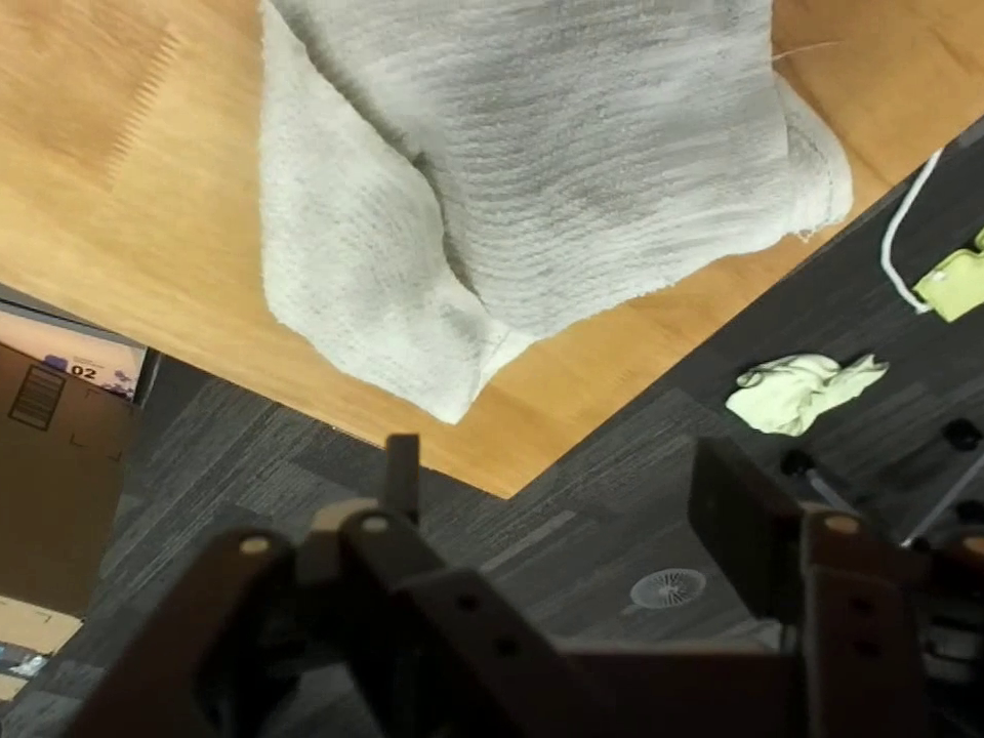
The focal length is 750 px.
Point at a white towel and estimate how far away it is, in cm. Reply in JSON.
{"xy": [530, 152], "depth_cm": 25.5}
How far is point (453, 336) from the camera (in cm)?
32.7
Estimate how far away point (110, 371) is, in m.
0.843
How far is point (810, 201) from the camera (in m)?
0.294
